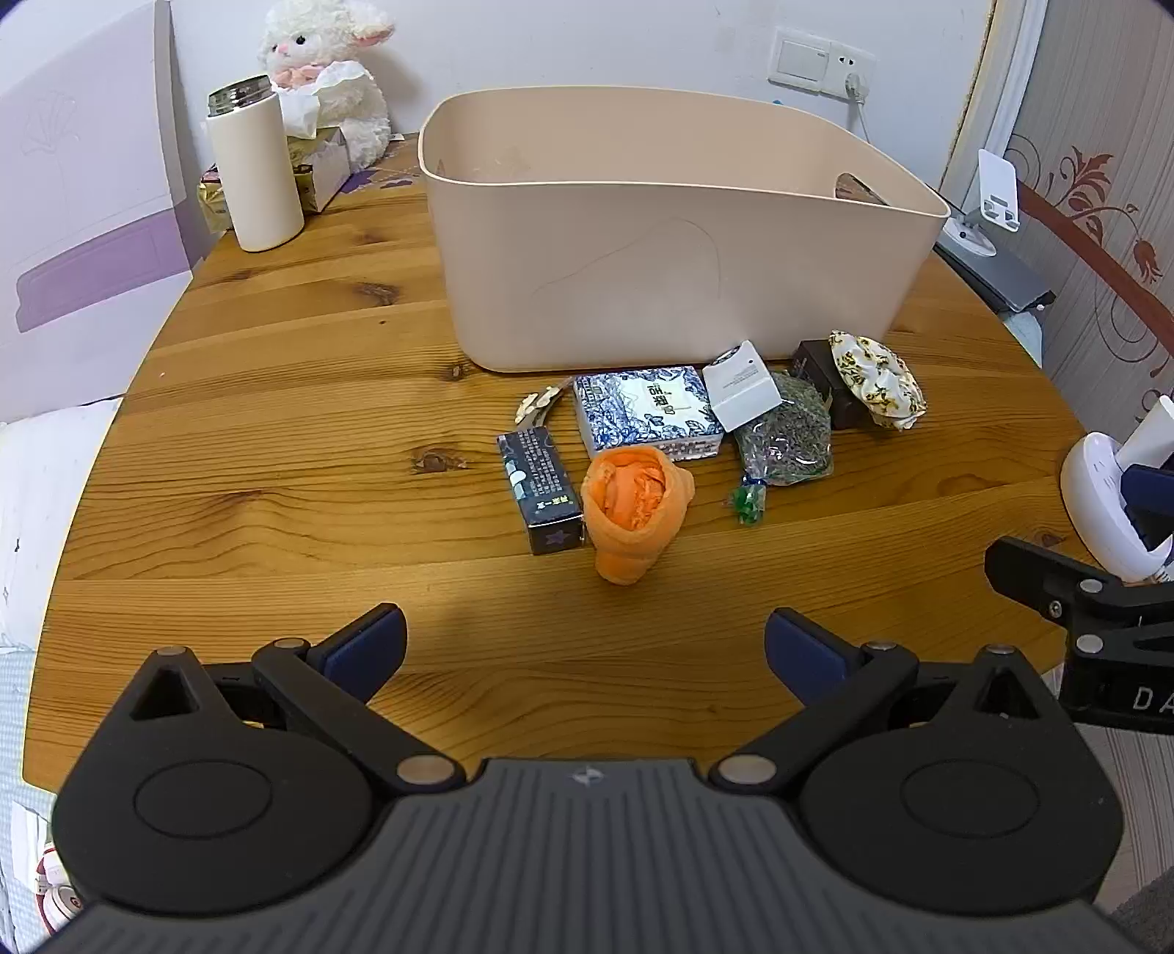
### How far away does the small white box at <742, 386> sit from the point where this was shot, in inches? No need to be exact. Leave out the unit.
9

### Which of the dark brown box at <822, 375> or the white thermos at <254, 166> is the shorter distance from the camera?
dark brown box

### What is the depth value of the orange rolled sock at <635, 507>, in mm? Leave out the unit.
218

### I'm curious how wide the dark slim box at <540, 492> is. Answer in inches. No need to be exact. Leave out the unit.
1

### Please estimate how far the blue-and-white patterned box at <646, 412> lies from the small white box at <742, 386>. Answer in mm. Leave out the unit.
45

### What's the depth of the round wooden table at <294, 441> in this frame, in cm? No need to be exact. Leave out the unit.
26

